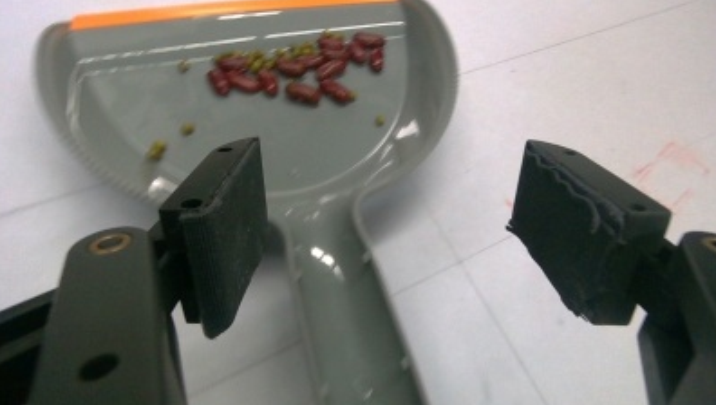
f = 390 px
Question: For the surface at 29,261 and the surface at 212,248, which is farther from the camera?
Answer: the surface at 29,261

Question: At what distance from the camera does the dustpan handle at 346,284 appear?
Answer: 6.1 inches

Question: From the camera, how far is the surface at 331,94?
Answer: 7.8 inches

Question: Please report the distance between the lens and the surface at 355,84.
Answer: 8.0 inches

Question: Depth check: is the surface at 615,190 in front of the surface at 239,360 from the camera's point of view? (yes/no)
Answer: yes

Question: Less than 3.1 inches between the lens and the surface at 691,212? (yes/no)
Answer: no

Question: From the surface at 29,261, how far is the dustpan handle at 346,284?
Answer: 4.6 inches

Question: Could you tell me how far apart the surface at 691,212 and the surface at 355,84 really are?
Answer: 7.2 inches

